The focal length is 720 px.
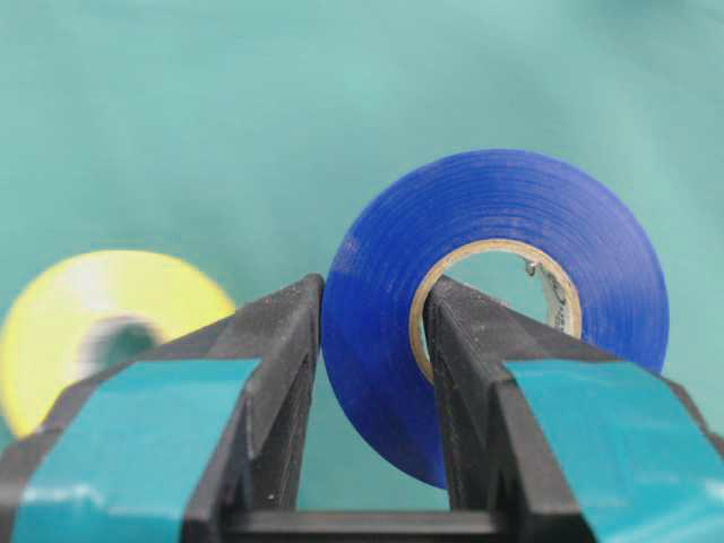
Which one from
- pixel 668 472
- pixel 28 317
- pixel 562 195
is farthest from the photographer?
pixel 28 317

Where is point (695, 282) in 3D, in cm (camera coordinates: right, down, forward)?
(12.0, 0.6, 25.1)

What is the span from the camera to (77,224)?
0.834 feet

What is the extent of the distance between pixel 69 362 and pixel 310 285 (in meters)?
0.126

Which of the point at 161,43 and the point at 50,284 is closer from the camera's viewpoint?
the point at 50,284

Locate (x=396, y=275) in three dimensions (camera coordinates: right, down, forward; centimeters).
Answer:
(0.9, 0.2, 14.1)

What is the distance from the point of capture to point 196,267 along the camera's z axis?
9.90 inches

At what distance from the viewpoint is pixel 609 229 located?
0.457 ft

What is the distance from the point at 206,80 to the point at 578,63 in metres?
0.138

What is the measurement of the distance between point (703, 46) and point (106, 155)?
0.736 ft

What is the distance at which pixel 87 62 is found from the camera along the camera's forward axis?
26.6 centimetres

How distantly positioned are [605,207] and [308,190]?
5.33 inches

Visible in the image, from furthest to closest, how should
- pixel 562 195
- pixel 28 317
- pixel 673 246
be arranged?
1. pixel 673 246
2. pixel 28 317
3. pixel 562 195

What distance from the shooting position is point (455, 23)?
27.0 centimetres

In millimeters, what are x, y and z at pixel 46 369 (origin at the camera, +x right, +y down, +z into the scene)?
(-97, 33, 227)

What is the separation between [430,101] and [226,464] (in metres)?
0.210

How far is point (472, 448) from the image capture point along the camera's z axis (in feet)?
0.344

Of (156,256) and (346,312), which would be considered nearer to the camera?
(346,312)

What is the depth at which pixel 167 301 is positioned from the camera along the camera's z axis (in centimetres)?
23.0

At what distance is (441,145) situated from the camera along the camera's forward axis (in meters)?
0.261

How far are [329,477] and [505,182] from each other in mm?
136

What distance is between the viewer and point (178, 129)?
0.261 m
